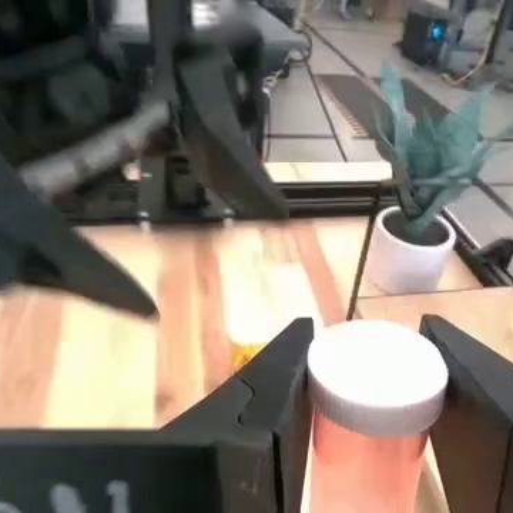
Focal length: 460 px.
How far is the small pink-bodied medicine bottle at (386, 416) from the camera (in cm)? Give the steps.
True size ~ 2.1 cm
Edge pixels: (314, 416), (438, 416)
Apparent size = 438 - 314 = 124 px
Distance from the camera = focal length * true size / apparent size = 460 * 2.1 / 124 = 7.8 cm
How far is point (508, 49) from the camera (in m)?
4.81
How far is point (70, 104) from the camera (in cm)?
18.6
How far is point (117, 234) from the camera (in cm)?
59.5
